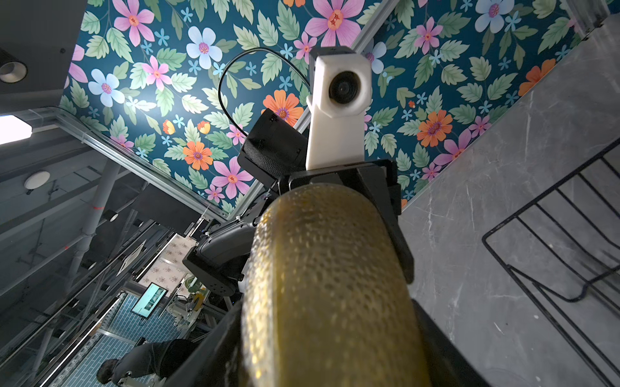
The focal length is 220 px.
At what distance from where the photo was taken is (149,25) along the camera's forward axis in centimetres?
53.7

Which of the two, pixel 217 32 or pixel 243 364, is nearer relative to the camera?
pixel 243 364

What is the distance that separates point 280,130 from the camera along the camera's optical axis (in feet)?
0.771

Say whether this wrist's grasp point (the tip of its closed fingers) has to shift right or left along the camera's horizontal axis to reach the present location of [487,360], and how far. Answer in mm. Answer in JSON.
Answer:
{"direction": "right", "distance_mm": 242}

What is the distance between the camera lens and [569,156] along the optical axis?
38.0 centimetres

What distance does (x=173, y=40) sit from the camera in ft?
1.802

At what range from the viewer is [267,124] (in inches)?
9.02

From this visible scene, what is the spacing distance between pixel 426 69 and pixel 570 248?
1.523 feet

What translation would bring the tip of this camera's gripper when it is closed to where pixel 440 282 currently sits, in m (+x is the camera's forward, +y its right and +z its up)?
(0.353, 0.238, -0.133)

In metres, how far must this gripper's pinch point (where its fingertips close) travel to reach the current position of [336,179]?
0.082

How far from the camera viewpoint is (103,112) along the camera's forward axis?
2.042ft

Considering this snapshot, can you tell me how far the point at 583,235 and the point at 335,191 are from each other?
432 millimetres

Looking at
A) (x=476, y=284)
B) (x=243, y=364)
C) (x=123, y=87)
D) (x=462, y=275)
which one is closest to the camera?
(x=243, y=364)

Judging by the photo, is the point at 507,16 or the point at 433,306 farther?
the point at 507,16

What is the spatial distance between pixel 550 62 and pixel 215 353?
2.849 feet

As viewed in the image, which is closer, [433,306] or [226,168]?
[433,306]

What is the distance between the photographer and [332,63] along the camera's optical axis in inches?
5.36

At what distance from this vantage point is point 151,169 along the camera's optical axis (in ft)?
2.251

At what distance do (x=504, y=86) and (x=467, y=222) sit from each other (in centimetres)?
39.3

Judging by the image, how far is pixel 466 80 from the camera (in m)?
0.585

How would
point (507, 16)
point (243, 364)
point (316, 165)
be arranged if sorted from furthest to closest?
point (507, 16) > point (316, 165) > point (243, 364)

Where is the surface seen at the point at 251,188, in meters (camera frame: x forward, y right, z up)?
(0.702, -0.237, -0.006)

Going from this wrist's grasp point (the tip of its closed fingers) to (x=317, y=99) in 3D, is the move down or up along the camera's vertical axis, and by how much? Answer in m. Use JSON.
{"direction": "up", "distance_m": 0.106}

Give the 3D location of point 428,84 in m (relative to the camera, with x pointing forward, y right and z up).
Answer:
(0.590, 0.279, 0.260)

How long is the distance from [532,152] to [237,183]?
0.762 meters

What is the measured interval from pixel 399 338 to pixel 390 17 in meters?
0.642

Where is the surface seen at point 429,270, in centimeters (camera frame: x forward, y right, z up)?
(48.1, 23.0, -17.4)
